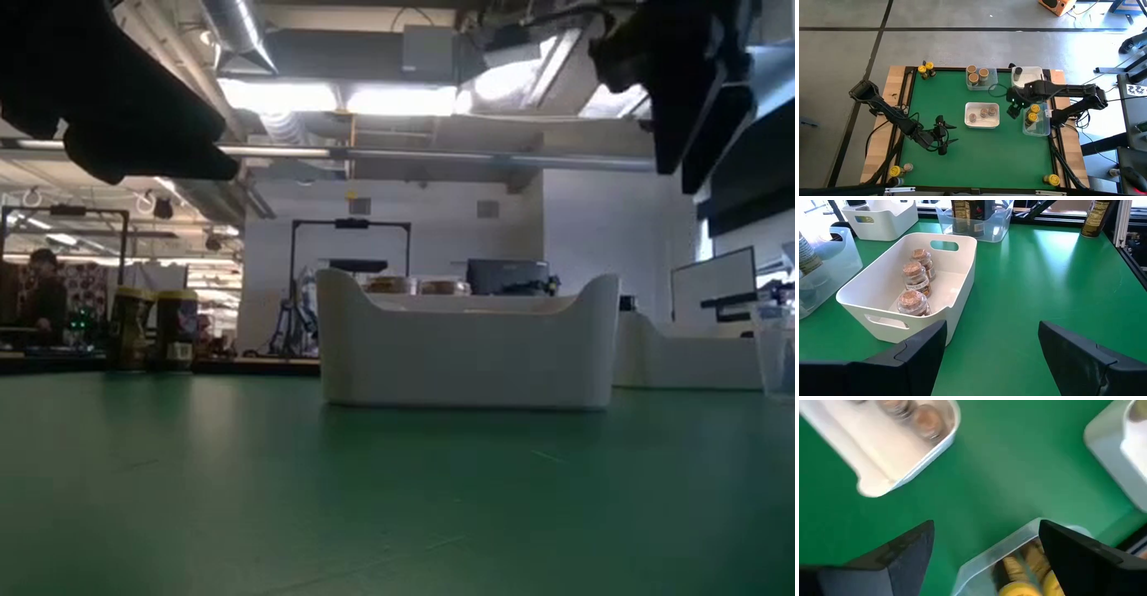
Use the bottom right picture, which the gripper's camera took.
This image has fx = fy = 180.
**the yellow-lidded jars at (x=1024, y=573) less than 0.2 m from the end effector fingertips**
Yep.

